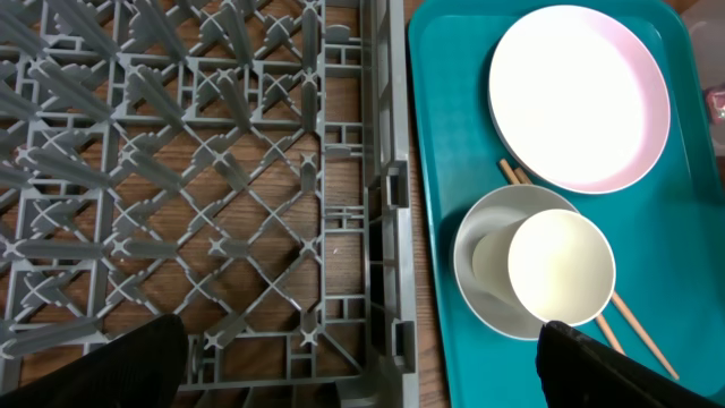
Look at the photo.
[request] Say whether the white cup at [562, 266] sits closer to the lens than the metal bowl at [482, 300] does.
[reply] Yes
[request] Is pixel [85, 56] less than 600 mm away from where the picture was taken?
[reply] Yes
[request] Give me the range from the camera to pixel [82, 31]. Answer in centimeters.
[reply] Somewhere near 25.6 cm.
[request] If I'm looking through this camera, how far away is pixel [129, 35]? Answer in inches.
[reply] That's 11.9 in.
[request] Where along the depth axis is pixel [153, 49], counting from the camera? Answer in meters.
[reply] 0.304 m or so.
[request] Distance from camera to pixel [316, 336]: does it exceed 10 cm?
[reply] Yes
